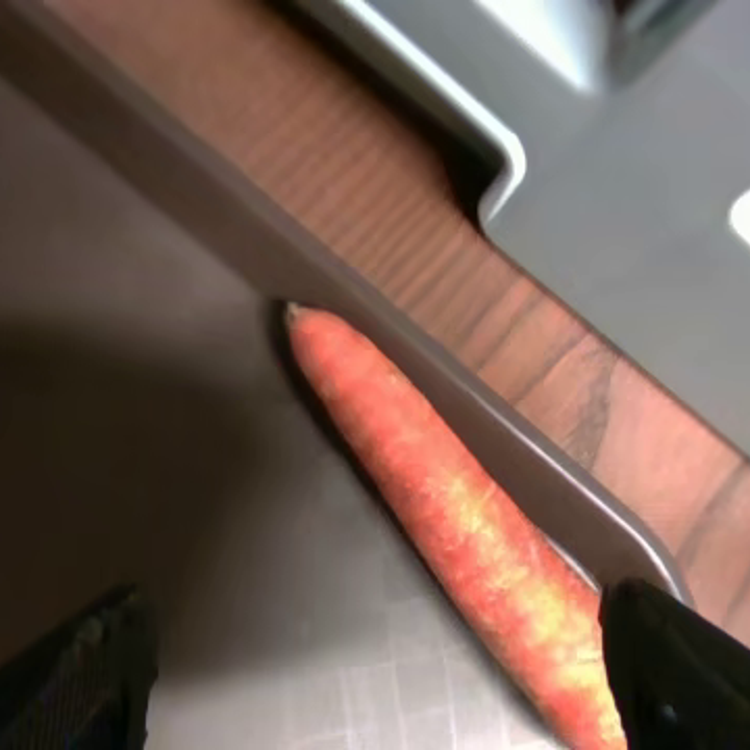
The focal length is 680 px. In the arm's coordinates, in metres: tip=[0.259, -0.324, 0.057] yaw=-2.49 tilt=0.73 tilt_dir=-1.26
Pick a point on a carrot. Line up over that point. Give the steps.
Carrot: pixel (523, 596)
Spot straight below the gripper: (294, 582)
Offset right in the image ≈ 0.045 m
Offset up in the image ≈ -0.002 m
Image right, in the arm's axes = (cos(yaw), sin(yaw)) = (cos(-2.49), sin(-2.49)) = (-0.795, -0.606)
Image up, in the arm's axes = (-sin(yaw), cos(yaw)) = (0.606, -0.795)
Move = offset right * image right + offset up * image up = 0.045 * (-0.795, -0.606) + (-0.002) * (0.606, -0.795) = (-0.037, -0.026) m
New position = tip + move = (0.259, -0.324) + (-0.037, -0.026) = (0.222, -0.350) m
Length of the move = sqrt((-0.037)^2 + (-0.026)^2) = 0.045 m
Already lined up (within 0.02 m)? 0.045 >= 0.02, so no
